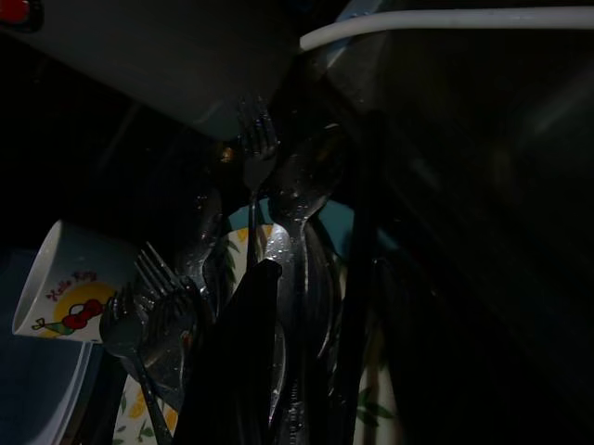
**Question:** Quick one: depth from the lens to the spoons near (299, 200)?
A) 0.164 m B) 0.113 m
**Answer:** A)

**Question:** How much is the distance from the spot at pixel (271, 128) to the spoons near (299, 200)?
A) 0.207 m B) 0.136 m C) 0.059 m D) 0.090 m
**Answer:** C)

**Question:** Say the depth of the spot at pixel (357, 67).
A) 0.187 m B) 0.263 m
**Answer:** B)

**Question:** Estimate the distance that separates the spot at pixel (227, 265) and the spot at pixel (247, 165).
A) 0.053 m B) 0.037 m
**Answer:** A)

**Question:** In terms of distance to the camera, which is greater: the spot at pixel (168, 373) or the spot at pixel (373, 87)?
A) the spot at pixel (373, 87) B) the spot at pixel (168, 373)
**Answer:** A)

